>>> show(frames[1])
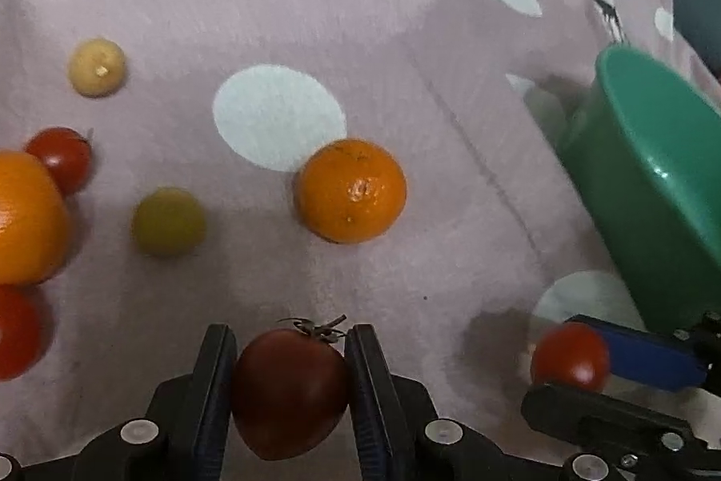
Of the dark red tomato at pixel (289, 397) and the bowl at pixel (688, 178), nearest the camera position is the dark red tomato.
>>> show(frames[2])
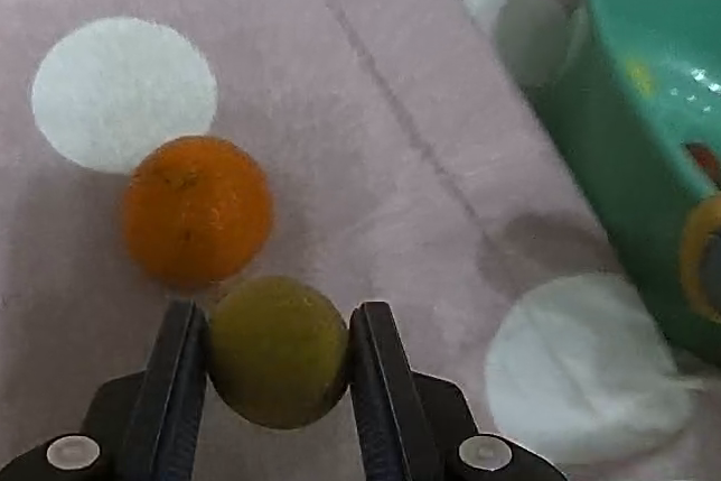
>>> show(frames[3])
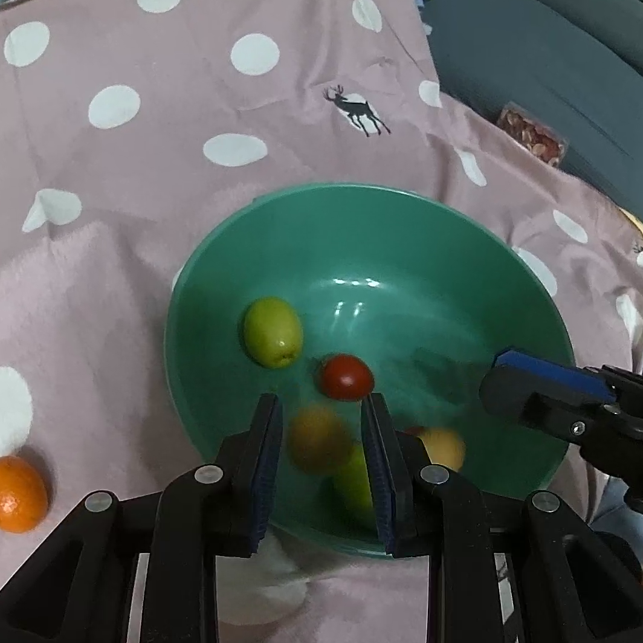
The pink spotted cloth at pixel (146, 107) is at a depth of 376 millimeters.
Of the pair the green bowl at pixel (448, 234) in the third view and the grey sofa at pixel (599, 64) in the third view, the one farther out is the grey sofa.
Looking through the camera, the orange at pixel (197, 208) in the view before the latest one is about 185 millimeters away.
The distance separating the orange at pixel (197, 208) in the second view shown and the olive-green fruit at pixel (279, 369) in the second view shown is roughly 83 millimeters.
